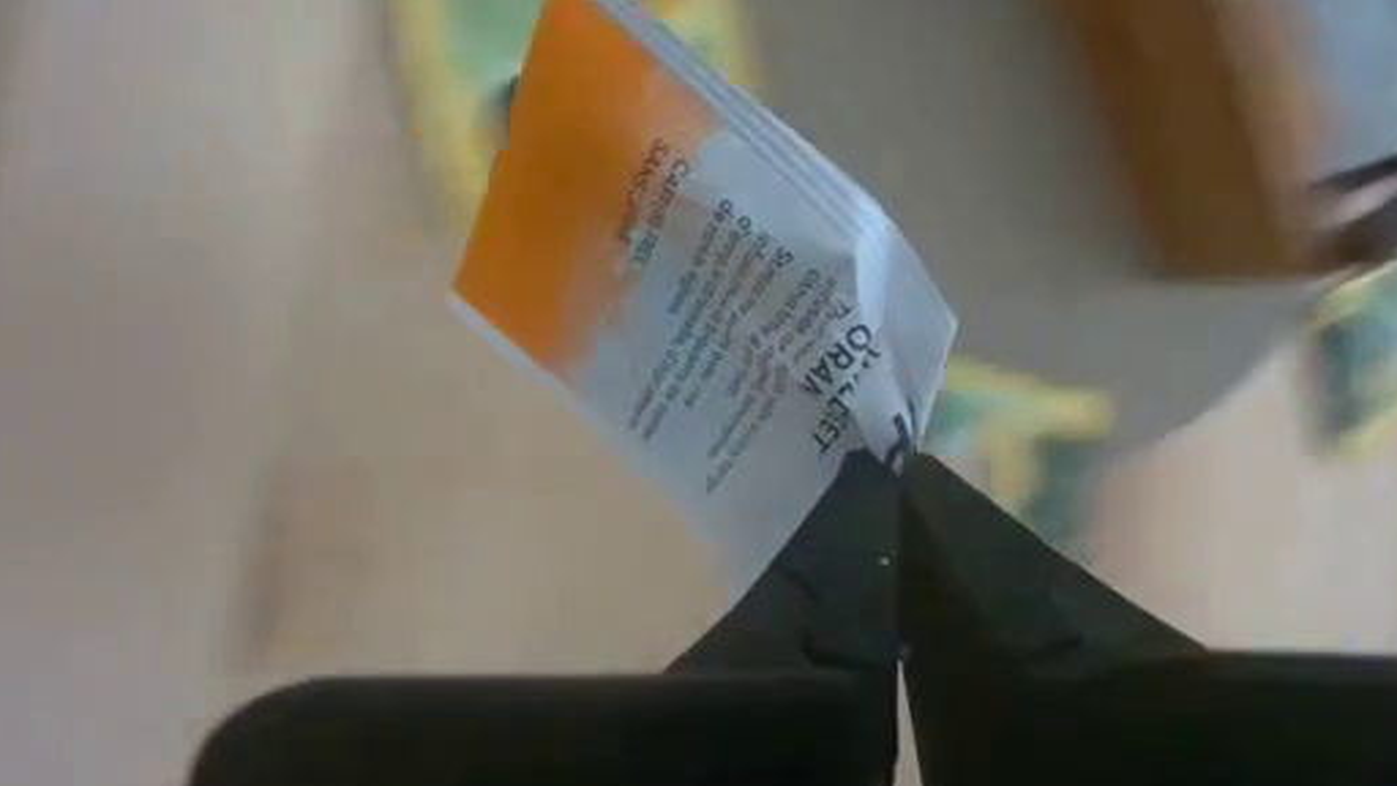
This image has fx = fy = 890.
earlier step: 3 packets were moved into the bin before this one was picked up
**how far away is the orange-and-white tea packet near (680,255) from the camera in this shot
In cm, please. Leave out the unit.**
10.2

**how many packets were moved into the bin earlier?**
3 packets

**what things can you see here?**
there's an orange and white packet in a black gripper, some blurry green and yellow packets, and a brown box-like thing on a pale surface.

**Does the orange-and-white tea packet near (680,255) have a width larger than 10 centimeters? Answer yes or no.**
no

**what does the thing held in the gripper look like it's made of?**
it looks like thin paper.

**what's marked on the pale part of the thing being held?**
dark printed text

